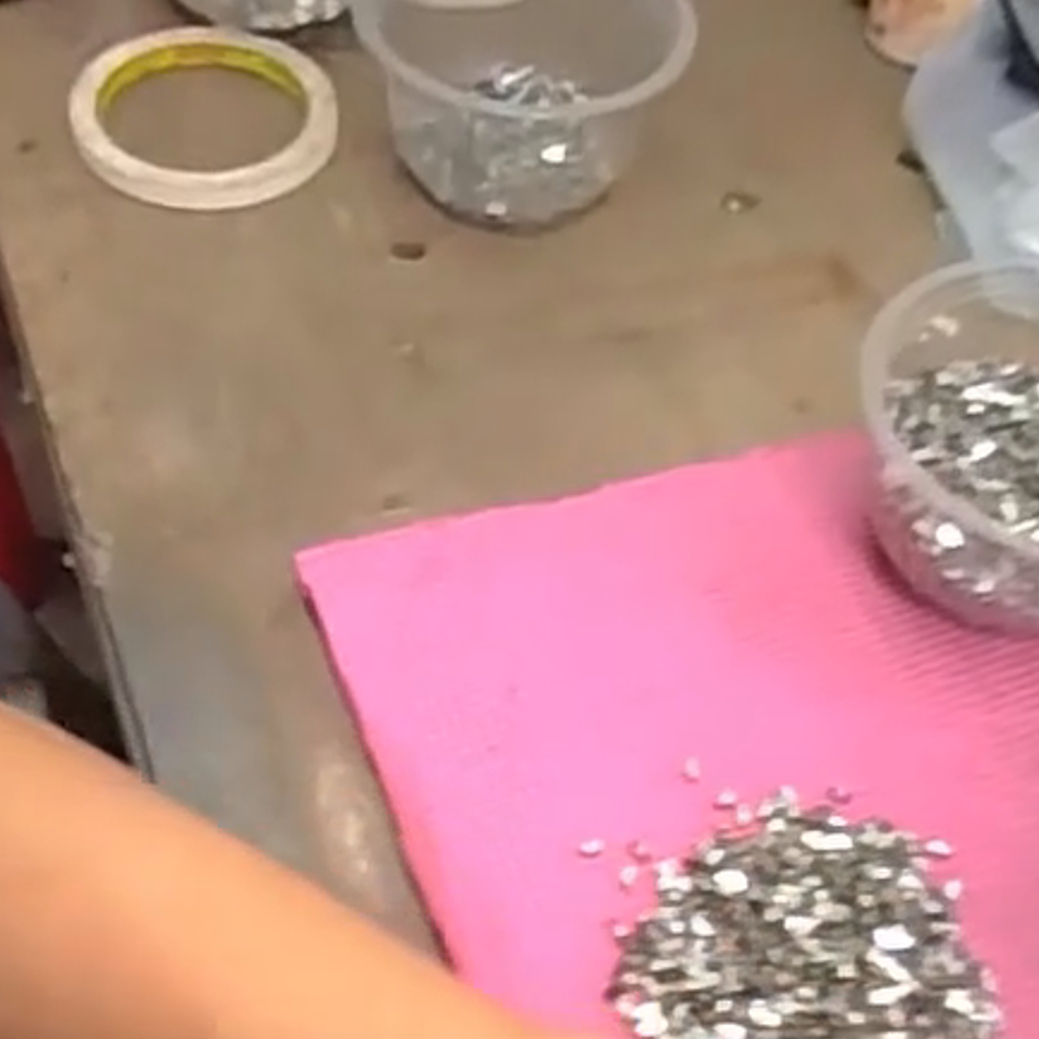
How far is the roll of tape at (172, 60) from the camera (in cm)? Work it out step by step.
Edge pixels: (68, 120), (339, 120)
Actual span ≈ 10.2 cm
Span in pixels = 339 - 68 = 271 px
Focal length ≈ 1500 px
Depth = focal length * actual span / span in pixels = 1500 * 10.2 / 271 = 56.5 cm
